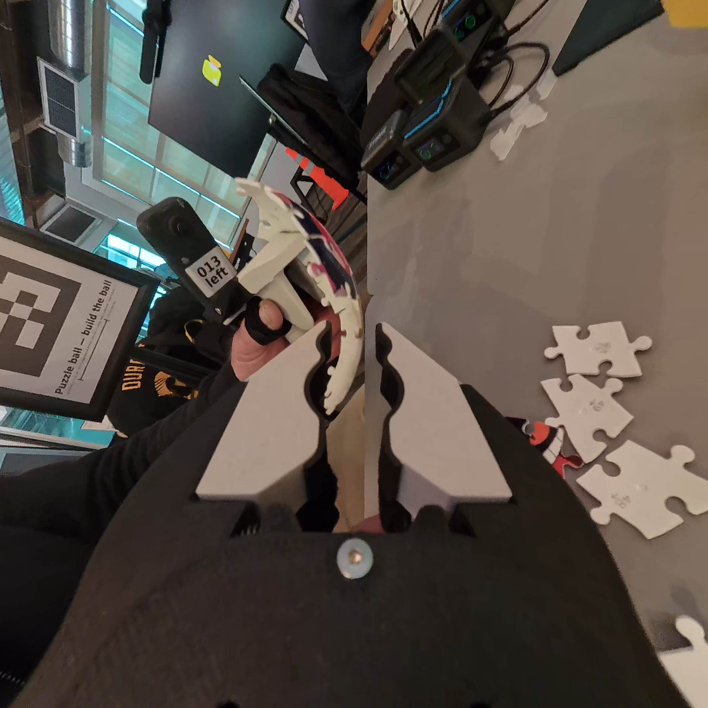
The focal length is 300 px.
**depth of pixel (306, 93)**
1.432 meters

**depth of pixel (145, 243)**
4.776 meters

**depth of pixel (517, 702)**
0.037 meters

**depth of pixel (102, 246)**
4.896 meters

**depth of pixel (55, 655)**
0.042 meters

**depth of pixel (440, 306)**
0.245 meters

